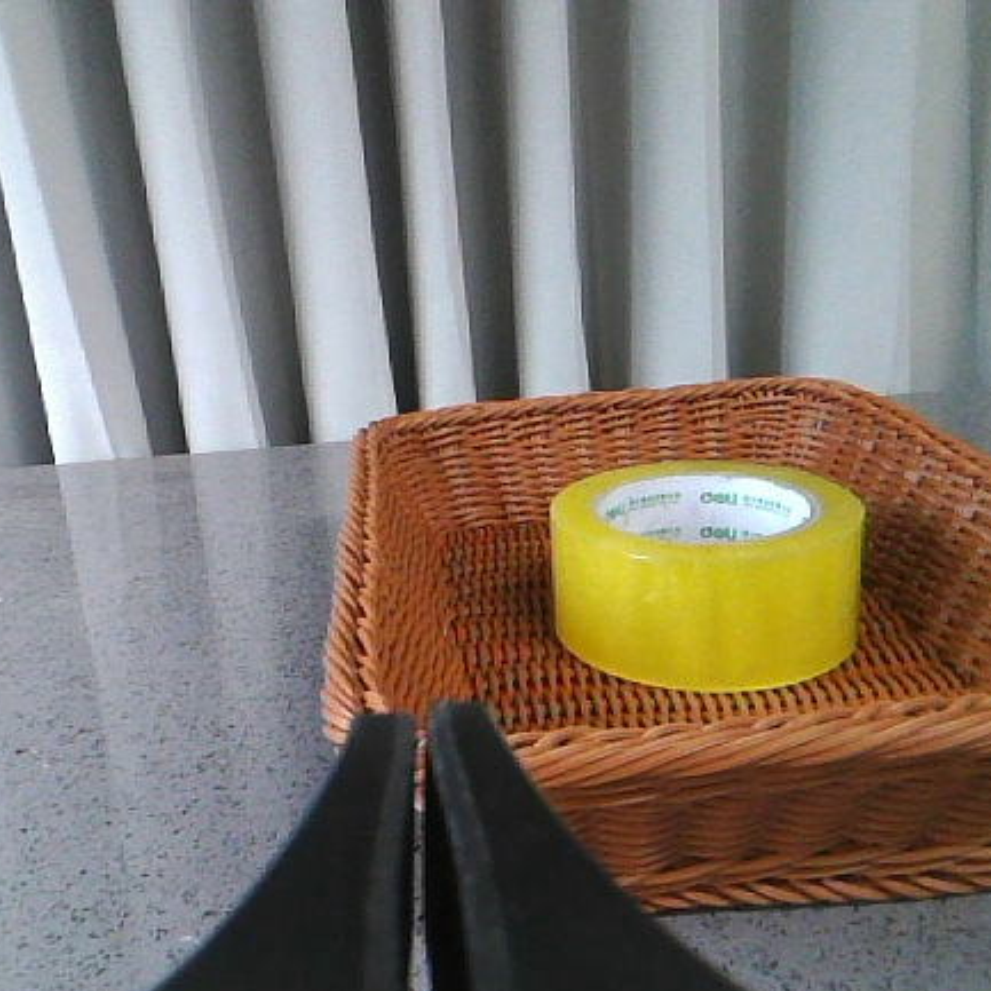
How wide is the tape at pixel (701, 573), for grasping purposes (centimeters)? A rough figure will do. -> Maybe 11 cm.
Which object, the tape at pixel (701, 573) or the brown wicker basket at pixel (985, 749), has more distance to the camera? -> The tape is further.
